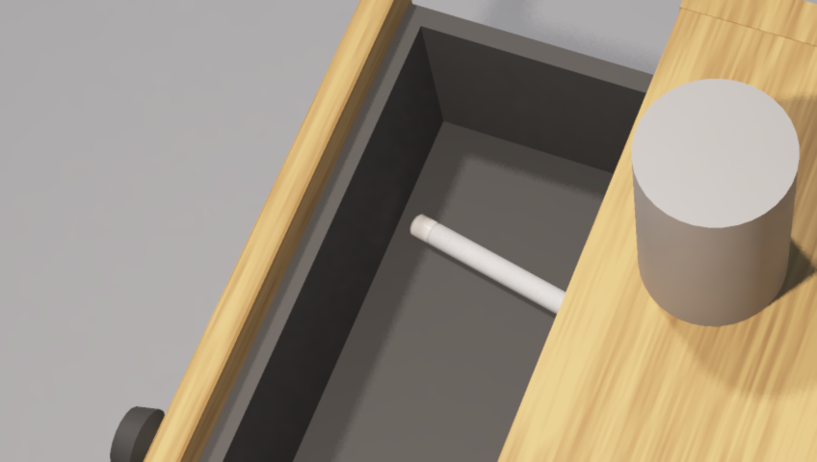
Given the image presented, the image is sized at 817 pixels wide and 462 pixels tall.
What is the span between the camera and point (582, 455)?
65.8cm

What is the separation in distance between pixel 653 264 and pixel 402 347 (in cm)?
18.0

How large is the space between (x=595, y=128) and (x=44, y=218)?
44.2 centimetres

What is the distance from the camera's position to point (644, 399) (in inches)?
26.12

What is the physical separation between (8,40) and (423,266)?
458 millimetres

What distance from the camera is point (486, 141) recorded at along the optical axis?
0.84m

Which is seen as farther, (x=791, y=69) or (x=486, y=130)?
(x=486, y=130)

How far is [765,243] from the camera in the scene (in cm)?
62.1

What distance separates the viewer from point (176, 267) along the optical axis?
43.93 inches

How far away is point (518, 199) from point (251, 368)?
0.507ft

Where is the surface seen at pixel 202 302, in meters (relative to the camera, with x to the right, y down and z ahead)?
(-0.111, 0.039, 1.105)

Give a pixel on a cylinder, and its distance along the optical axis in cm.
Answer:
[714, 200], 60.3 cm

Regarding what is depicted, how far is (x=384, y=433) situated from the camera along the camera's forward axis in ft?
2.60

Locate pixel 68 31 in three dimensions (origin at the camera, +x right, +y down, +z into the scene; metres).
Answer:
(-0.197, -0.116, 1.187)

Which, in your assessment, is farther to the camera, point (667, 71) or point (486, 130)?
point (486, 130)

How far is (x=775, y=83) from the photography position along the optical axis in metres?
0.70

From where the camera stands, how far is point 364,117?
0.76 meters

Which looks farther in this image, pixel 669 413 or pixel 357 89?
pixel 357 89
